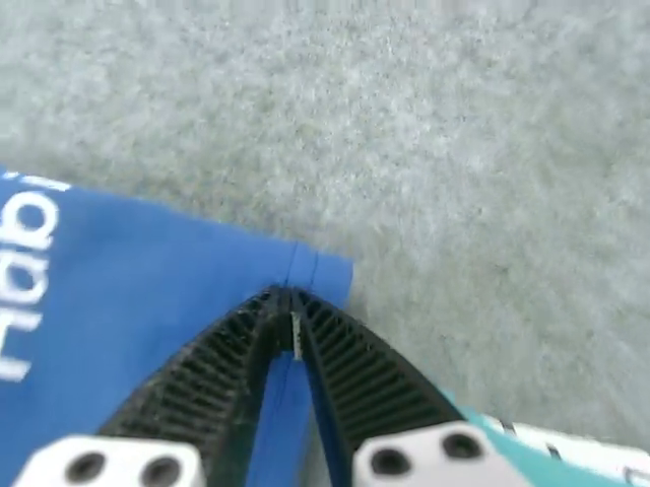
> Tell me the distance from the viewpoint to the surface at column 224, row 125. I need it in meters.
roughly 0.155 m
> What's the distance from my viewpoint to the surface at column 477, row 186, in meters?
roughly 0.168 m
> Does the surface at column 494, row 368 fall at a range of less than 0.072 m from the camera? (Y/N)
N
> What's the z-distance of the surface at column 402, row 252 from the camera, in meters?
roughly 0.164 m
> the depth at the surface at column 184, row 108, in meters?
roughly 0.153 m
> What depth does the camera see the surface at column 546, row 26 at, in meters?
roughly 0.172 m
